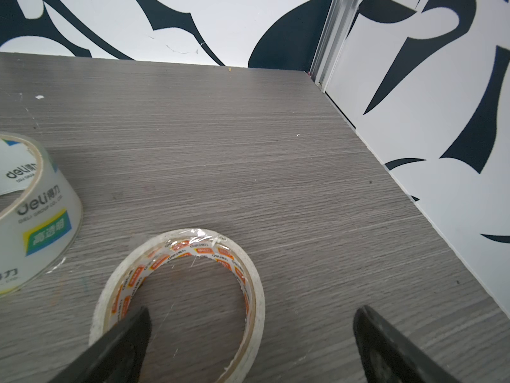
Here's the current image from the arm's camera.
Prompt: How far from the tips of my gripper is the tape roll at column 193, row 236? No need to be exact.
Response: Roughly 7 centimetres

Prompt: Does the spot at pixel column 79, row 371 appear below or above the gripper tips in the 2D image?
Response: Below

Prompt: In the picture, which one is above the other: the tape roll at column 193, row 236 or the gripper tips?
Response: The tape roll at column 193, row 236

